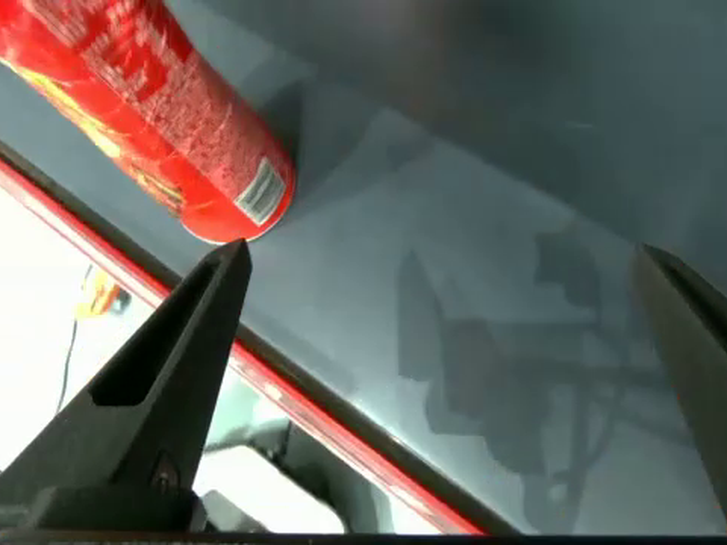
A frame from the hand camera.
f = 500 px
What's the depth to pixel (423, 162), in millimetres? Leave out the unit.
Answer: 263
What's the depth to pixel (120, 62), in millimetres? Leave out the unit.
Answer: 156
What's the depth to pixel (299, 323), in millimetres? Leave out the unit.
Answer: 254
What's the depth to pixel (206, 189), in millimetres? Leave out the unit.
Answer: 220
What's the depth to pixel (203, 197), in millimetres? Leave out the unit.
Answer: 223
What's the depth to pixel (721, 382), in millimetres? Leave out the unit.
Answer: 80
